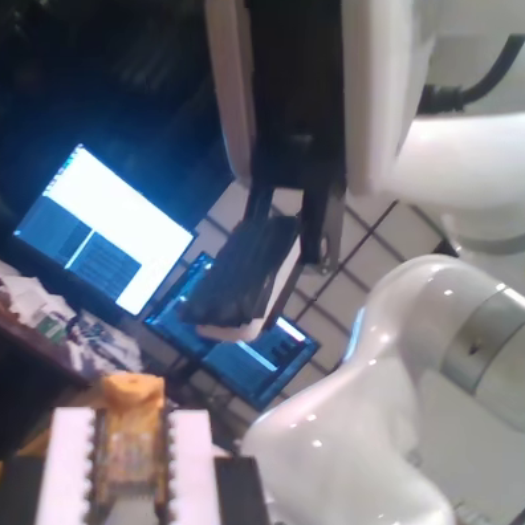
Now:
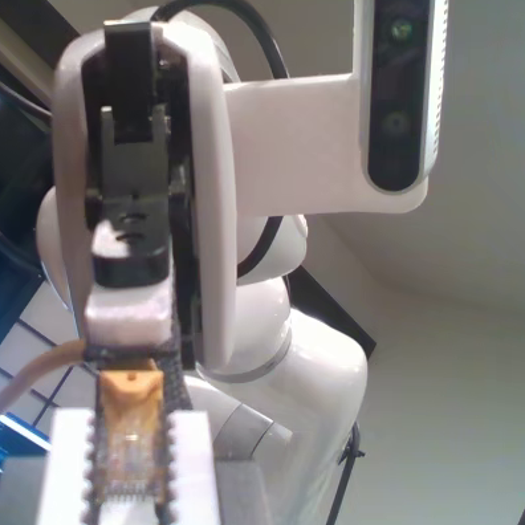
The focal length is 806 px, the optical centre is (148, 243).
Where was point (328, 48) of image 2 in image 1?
out of view
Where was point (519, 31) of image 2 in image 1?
out of view
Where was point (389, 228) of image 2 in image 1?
out of view
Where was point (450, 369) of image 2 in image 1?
out of view
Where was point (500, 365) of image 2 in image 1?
out of view
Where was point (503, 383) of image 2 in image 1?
out of view
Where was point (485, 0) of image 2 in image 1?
out of view
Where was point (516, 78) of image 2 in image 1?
out of view
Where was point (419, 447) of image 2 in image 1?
out of view
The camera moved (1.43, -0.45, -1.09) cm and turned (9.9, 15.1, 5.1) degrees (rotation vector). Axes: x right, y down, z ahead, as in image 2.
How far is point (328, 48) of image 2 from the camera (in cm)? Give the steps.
In image 1: out of view, so can't triangulate
Estimated depth: about 247.5 cm
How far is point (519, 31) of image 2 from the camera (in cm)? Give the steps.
In image 1: out of view, so can't triangulate
Estimated depth: about 206.9 cm
